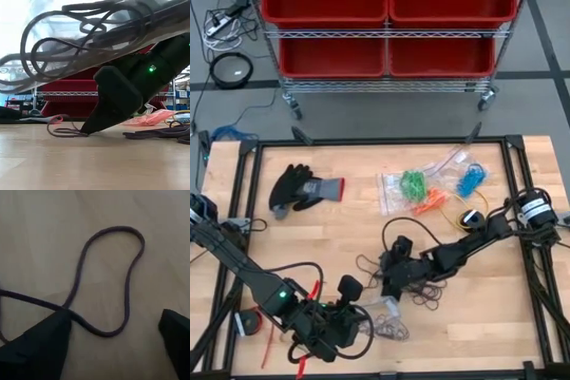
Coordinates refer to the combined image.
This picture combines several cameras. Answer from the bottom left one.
camera-to-pixel (59, 339) distance ... 3.3 inches
distance camera to pixel (135, 360) ... 3.8 inches
camera-to-pixel (8, 222) distance ... 4.7 inches
depth of pixel (63, 266) ... 4.2 inches
viewer distance to pixel (118, 272) ... 4.1 inches
